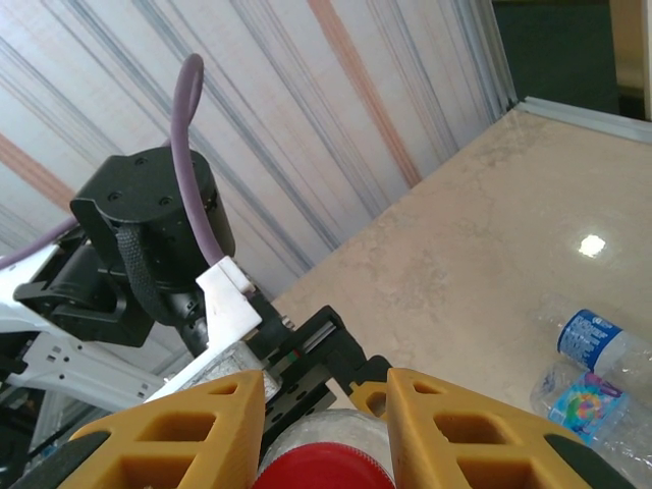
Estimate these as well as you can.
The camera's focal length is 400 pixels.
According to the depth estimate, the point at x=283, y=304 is 785 mm from the camera.
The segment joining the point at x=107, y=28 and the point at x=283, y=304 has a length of 532 mm.
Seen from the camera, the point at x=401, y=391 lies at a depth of 78 mm.
